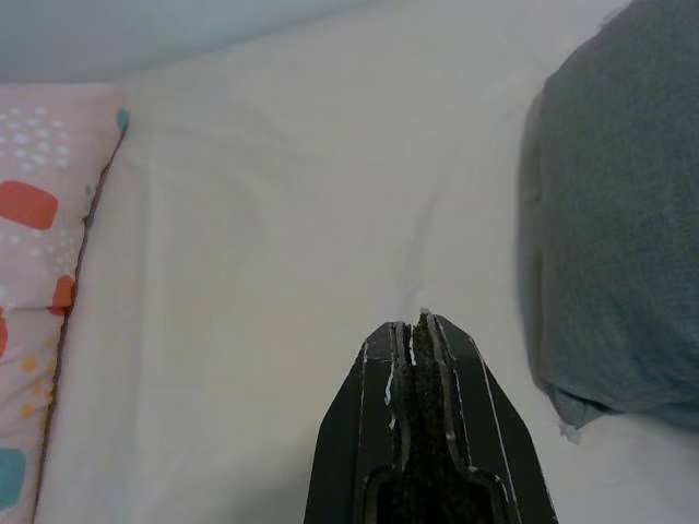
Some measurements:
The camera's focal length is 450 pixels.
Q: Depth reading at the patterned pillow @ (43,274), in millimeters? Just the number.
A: 473
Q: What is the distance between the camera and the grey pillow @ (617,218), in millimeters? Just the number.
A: 294
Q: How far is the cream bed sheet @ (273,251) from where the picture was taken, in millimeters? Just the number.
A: 484
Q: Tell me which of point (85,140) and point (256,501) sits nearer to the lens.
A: point (256,501)
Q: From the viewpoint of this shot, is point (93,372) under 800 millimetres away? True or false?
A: True.
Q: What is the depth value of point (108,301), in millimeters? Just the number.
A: 505
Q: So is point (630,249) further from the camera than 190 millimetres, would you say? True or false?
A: True.
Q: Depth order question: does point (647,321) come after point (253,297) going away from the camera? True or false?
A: False.
